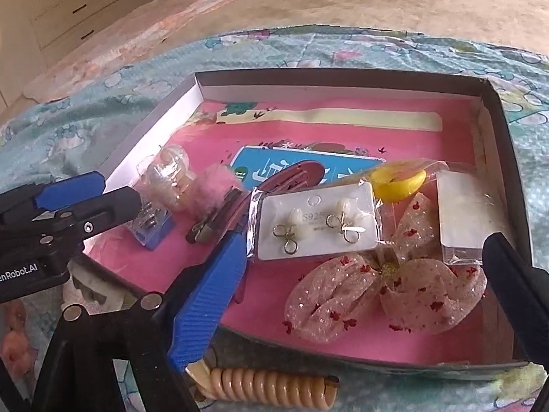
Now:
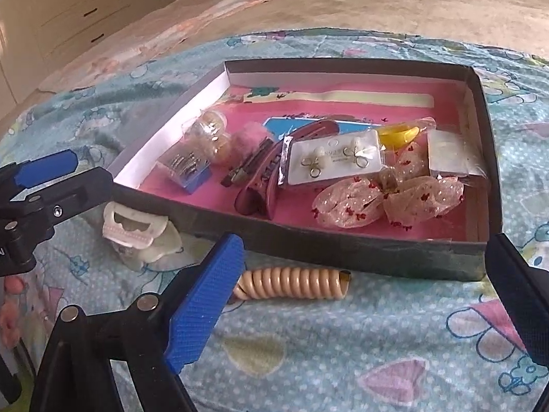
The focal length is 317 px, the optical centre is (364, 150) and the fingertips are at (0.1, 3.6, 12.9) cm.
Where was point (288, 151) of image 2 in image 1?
[258, 211]
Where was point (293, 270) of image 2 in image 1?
[269, 375]
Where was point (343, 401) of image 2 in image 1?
out of view
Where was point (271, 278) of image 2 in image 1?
[242, 381]
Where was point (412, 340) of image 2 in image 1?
out of view
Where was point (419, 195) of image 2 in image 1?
[428, 302]
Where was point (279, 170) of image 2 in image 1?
[248, 235]
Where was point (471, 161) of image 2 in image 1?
[494, 223]
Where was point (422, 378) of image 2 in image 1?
out of view
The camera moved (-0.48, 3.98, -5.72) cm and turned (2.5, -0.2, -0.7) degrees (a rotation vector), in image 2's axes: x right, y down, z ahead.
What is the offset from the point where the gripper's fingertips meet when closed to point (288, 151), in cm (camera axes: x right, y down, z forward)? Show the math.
In image 1: (258, 211)
Lens distortion: small
With the camera's turn undone = (258, 211) rotated by (-2.5, 0.2, 0.7) degrees = (257, 224)
Parallax in y = 224 - 151 = 73 px
Pixels from centre = 224 - 150 = 74 px
Depth = (focal length * move down - pixels from centre * move ahead) / parallax = (317 * 3.98 - 74 * (-5.72)) / 73 = (1261.66 - (-423.28)) / 73 = 1684.94 / 73 = 23.1 cm
Right of the camera = (x - centre x) * depth / focal length = (288 - 364) * 23.1 / 317 = -5.5 cm
Down from the camera = (y - centre y) * depth / focal length = (151 - 150) * 23.1 / 317 = 0.1 cm
From the fingertips = (right, down, depth) - fingertips = (-5.5, 0.1, 23.1) - (0.1, 3.6, 12.9) = (-5.6, -3.5, 10.2) cm
Between the fingers? no
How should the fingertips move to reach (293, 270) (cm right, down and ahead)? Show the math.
In image 1: (269, 375)
Lens distortion: too large to triangulate
Depth ≈ 16.1 cm
Right of the camera ≈ -3.9 cm
Down from the camera ≈ 6.5 cm
From the fingertips = (right, down, depth) - fingertips = (-3.9, 6.5, 16.1) - (0.1, 3.6, 12.9) = (-4.0, 2.9, 3.2) cm
Between the fingers? no
